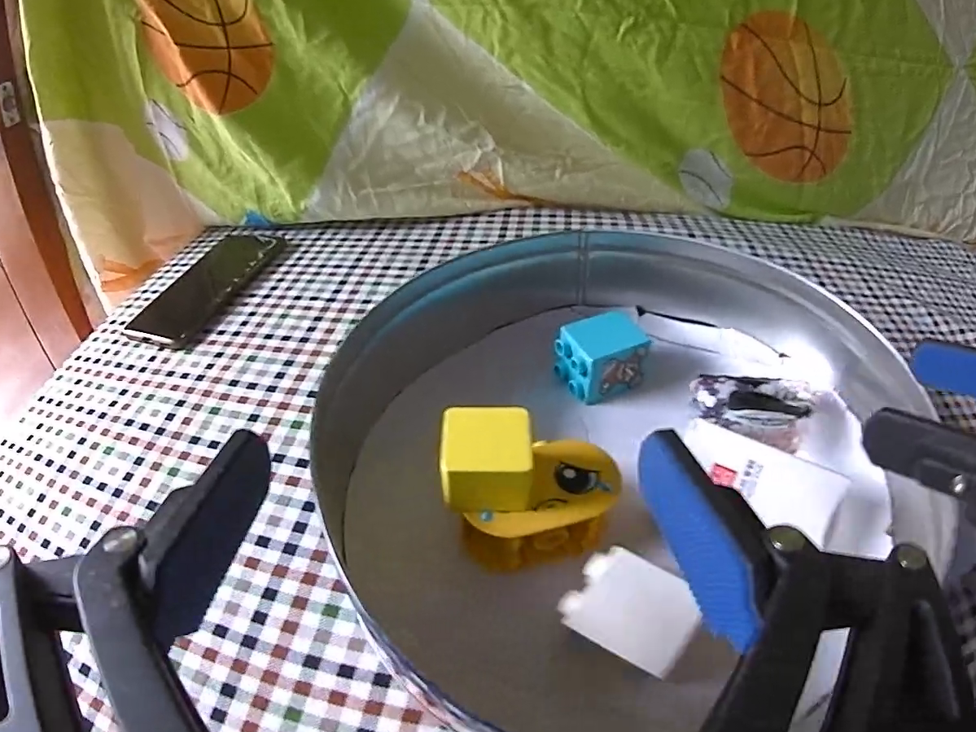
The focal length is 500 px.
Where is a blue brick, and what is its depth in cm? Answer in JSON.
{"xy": [601, 354], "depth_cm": 23.4}
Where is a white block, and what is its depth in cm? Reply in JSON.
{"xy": [634, 607], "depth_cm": 12.7}
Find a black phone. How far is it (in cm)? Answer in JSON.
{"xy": [207, 289], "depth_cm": 37.2}
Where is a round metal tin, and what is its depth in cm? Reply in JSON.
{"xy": [353, 362], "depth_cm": 21.6}
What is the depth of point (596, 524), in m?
0.168
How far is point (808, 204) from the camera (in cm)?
39.8
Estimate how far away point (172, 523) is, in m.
0.070
